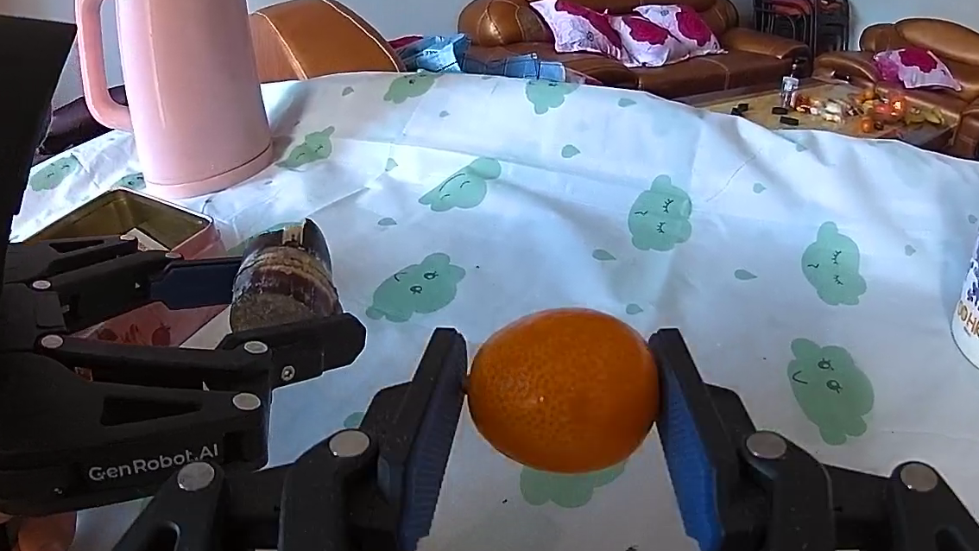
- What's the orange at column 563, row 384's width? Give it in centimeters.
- It measures about 3.8 cm.
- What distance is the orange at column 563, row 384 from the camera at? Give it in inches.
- Looks like 3.8 in.
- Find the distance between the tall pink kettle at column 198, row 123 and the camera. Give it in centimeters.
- That's 37.5 cm.
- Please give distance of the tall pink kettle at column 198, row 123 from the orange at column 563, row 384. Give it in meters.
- Roughly 0.424 m.
